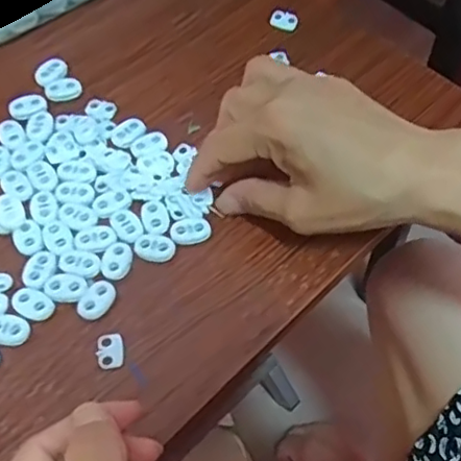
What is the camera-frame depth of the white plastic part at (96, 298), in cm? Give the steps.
Edges: (110, 283), (83, 319)
Physical size parallel to the image plane ≈ 2.4 cm
Size in pixels = √((110 − 83)² + (319 − 283)²) = 45 px
Focal length ≈ 620 px
Distance = focal length × physical size ÷ size in pixels = 620 × 2.4 ÷ 45 = 33.1 cm
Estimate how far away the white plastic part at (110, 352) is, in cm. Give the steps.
Edges: (109, 333), (109, 370)
Physical size parallel to the image plane ≈ 1.9 cm
Size in pixels = 370 − 333 = 37 px
Distance = focal length × physical size ÷ size in pixels = 620 × 1.9 ÷ 37 = 31.8 cm
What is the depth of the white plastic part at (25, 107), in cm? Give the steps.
Edges: (9, 114), (44, 98)
Physical size parallel to the image plane ≈ 2.4 cm
Size in pixels = √((44 − 9)² + (114 − 98)²) = 38 px
Distance = focal length × physical size ÷ size in pixels = 620 × 2.4 ÷ 38 = 39.2 cm
